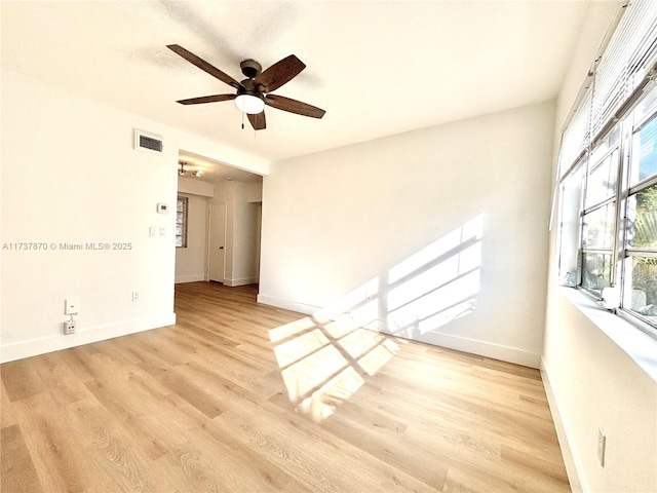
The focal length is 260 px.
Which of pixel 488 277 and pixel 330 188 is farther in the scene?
pixel 330 188

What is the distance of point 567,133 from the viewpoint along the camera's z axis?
1.85 metres

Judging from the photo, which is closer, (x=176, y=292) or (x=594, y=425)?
(x=594, y=425)

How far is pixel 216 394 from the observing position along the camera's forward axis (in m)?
1.91

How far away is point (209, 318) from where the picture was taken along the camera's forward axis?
3.71m

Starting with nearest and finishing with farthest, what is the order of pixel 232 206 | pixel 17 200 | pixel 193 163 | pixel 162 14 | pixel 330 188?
pixel 162 14, pixel 17 200, pixel 330 188, pixel 193 163, pixel 232 206

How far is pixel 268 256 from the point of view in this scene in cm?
467

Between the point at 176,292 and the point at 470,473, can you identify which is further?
the point at 176,292

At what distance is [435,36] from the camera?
5.61ft

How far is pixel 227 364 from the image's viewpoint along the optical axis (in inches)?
93.9

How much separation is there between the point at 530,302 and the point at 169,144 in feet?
14.9

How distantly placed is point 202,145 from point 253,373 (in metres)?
3.14

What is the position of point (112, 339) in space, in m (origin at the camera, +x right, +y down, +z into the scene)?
(-2.44, 1.05, 2.89)

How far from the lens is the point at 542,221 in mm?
2461

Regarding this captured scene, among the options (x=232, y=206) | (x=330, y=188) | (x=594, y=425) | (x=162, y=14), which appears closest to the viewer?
(x=594, y=425)

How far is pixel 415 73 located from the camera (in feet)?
6.81

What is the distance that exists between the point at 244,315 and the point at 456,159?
3.55 metres

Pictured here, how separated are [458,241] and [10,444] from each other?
369 centimetres

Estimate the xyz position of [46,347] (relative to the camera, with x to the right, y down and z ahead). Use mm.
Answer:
(-2768, 993, 2510)

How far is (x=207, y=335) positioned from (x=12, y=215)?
209cm

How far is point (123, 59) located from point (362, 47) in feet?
6.22

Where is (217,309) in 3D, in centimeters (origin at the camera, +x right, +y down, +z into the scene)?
(-183, 104, 421)

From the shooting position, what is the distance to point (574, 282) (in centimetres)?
192
